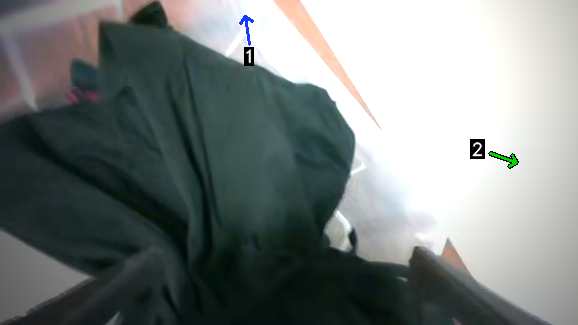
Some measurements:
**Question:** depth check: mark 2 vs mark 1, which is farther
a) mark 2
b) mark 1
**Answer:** b)

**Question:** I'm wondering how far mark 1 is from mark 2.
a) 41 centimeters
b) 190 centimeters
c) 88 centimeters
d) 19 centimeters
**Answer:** a)

